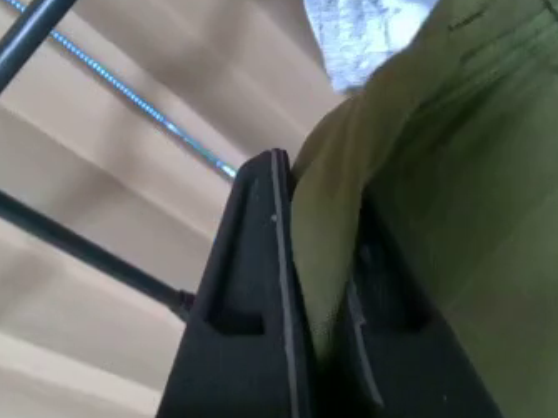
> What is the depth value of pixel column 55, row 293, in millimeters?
Approximately 771 mm
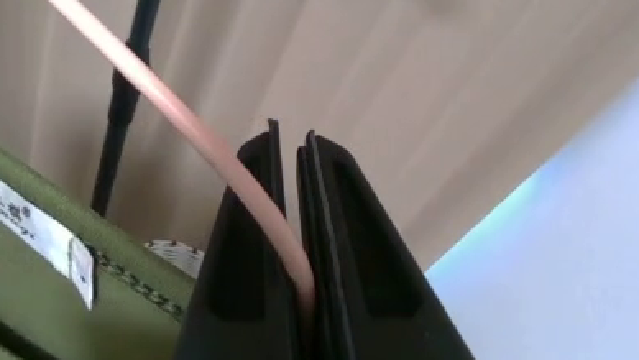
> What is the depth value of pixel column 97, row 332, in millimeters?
Approximately 135 mm
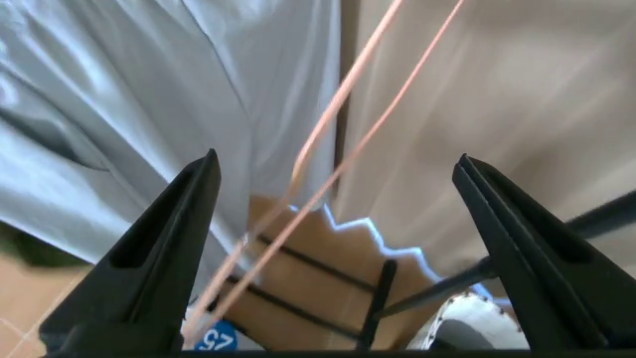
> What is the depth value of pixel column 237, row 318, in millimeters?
Approximately 989 mm
